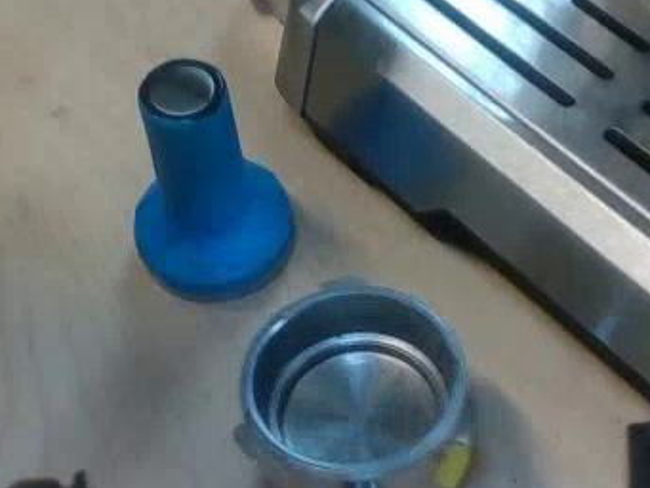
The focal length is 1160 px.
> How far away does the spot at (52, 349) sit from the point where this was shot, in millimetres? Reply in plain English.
Seen from the camera, the spot at (52, 349) lies at a depth of 356 mm.
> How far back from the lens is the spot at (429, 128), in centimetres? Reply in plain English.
The spot at (429, 128) lies at roughly 33.5 cm from the camera.
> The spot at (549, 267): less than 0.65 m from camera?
yes
